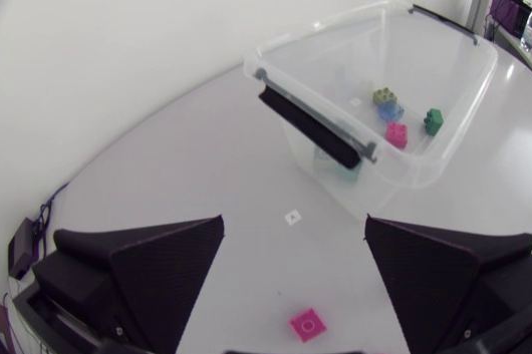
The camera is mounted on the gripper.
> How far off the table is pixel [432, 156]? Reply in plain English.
It's 17.6 centimetres up.
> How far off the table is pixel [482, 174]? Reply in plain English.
Its height is 0.0 centimetres.
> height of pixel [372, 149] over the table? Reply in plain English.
It's 17.1 centimetres up.
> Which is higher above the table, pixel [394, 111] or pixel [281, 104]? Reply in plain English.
Pixel [281, 104] is higher.
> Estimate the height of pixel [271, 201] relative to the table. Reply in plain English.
Its height is 0.0 centimetres.
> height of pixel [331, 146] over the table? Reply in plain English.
It's 15.7 centimetres up.
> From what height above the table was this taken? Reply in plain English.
It's 27.7 centimetres up.
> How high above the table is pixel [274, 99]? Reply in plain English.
Its height is 15.9 centimetres.
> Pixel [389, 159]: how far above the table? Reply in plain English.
It's 17.2 centimetres up.
